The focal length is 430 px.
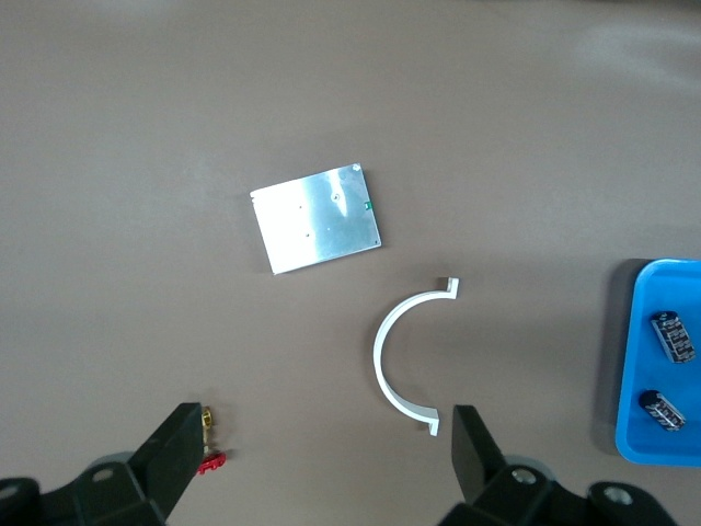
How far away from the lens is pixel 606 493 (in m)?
0.096

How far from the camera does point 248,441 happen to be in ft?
1.798

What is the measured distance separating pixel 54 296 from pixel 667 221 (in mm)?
783

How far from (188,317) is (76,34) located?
0.361 m

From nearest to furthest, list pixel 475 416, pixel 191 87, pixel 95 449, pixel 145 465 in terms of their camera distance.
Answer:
pixel 145 465
pixel 475 416
pixel 191 87
pixel 95 449

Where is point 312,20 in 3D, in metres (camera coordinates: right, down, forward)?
(-0.050, -0.298, 0.507)

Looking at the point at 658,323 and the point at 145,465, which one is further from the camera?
the point at 658,323

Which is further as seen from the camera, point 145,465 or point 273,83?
point 273,83

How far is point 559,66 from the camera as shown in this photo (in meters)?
0.522

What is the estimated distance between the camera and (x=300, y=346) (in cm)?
54.0

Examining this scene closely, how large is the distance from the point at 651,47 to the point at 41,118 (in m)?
0.751

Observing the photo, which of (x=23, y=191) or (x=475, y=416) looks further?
(x=23, y=191)

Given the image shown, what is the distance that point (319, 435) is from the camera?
21.69 inches

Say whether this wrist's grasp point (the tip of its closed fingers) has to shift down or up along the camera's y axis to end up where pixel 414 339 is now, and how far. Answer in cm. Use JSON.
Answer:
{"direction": "down", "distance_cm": 2.9}

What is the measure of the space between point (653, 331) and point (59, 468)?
78.9cm

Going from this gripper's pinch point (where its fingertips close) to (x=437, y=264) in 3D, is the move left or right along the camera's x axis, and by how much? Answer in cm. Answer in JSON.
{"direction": "right", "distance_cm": 11.6}

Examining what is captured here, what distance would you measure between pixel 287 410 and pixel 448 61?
48.1 cm

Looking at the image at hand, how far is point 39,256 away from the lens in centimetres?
51.9

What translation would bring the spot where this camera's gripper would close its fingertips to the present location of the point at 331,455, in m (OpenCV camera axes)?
(-0.019, 0.183, 0.389)

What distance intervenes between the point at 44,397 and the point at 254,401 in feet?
0.871

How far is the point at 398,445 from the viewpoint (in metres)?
0.556

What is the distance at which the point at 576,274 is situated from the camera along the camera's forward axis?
0.544 meters

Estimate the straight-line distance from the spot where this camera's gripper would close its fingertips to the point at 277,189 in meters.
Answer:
0.362

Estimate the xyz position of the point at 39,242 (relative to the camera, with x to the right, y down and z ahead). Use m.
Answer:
(-0.386, -0.031, 0.517)

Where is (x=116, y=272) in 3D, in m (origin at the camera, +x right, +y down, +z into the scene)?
(-0.295, 0.006, 0.524)

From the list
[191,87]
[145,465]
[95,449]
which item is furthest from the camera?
[95,449]

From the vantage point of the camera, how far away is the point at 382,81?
0.516 m
